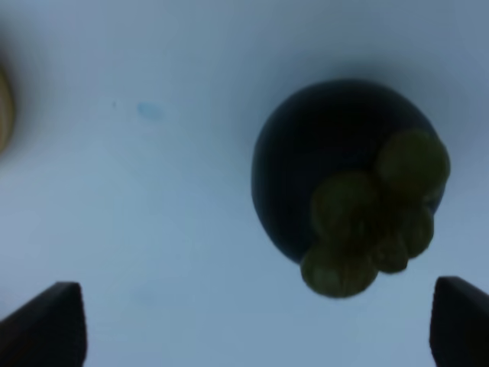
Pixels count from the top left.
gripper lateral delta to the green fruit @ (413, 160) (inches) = right 2.0
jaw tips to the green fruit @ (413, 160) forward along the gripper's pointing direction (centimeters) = 3.5
